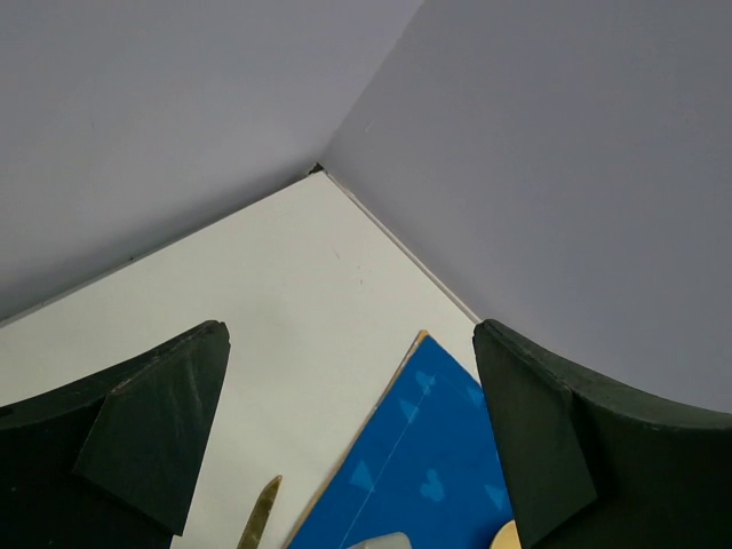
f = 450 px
From the lens, the spot at pixel (546, 169) is about 0.639 m away.
The distance between the lens and the spot at pixel (331, 141) is 0.768 m.
The camera is separated from the spot at pixel (709, 309) by 0.623 m.
The spot at pixel (318, 305) and the spot at pixel (546, 169) are 0.377 m apart.
Out of the spot at pixel (540, 213) and the spot at pixel (318, 305), the one further from the camera is the spot at pixel (540, 213).
Between the spot at pixel (284, 168) and the spot at pixel (382, 522), the object deeper in the scene is the spot at pixel (284, 168).
